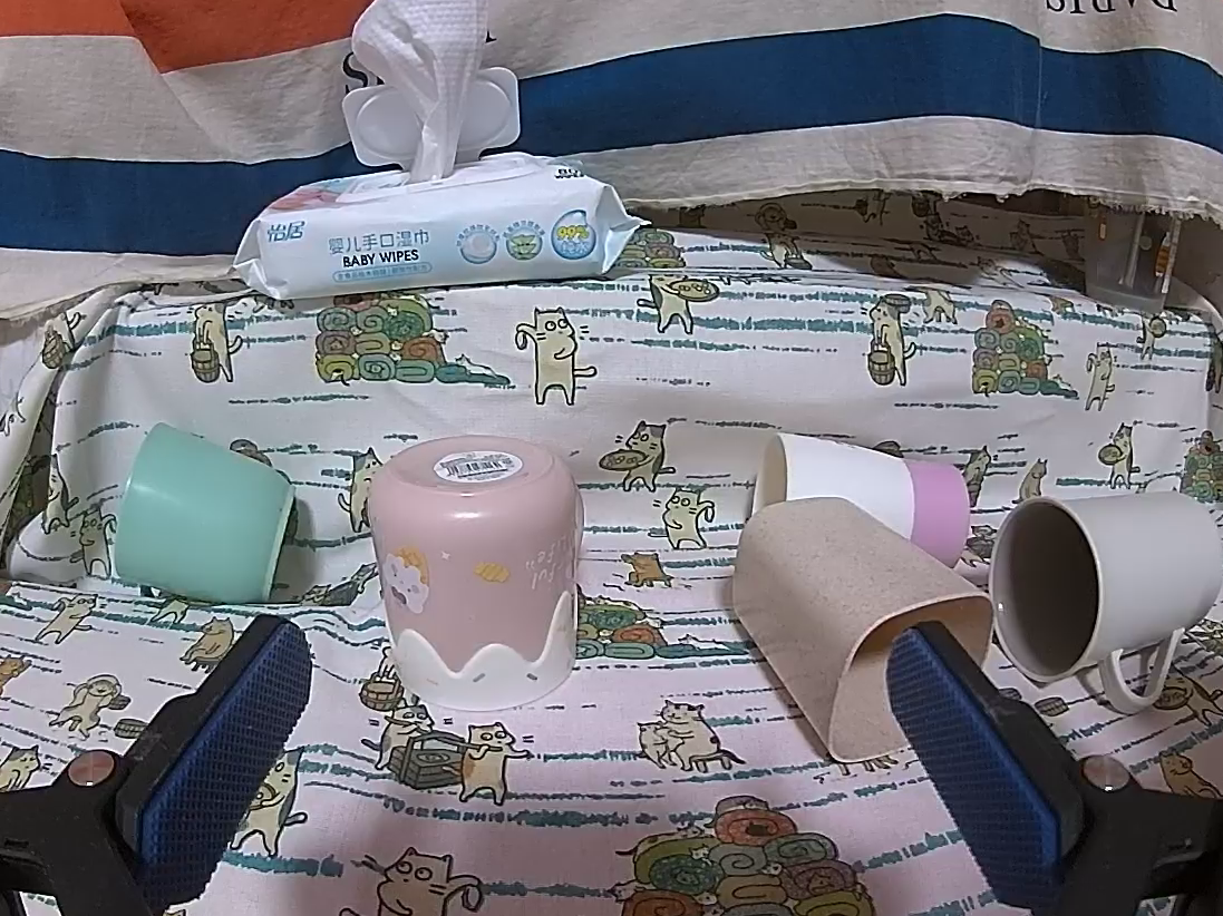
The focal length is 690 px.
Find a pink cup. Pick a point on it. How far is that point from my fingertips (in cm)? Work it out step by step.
Where the fingertips would meet: pixel (593, 602), depth ≈ 13.1 cm
Pink cup: pixel (476, 526), depth ≈ 23.6 cm
Ahead = object depth − fingertip depth = 23.6 − 13.1 = 10.5 cm
Right of the fingertips ≈ -4.1 cm
Down from the fingertips ≈ 0.1 cm
Straight-line distance = √(ahead² + right² + down²) = √(10.5² + (-4.1)² + 0.1²) = 11.3 cm
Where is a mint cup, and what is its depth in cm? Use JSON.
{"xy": [204, 516], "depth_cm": 30.9}
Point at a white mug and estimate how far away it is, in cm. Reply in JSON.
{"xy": [1102, 576], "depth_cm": 21.3}
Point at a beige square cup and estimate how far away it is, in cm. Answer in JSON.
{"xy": [830, 582], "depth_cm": 23.5}
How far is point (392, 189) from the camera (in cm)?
35.0
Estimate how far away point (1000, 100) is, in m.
0.328
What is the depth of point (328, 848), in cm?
17.8
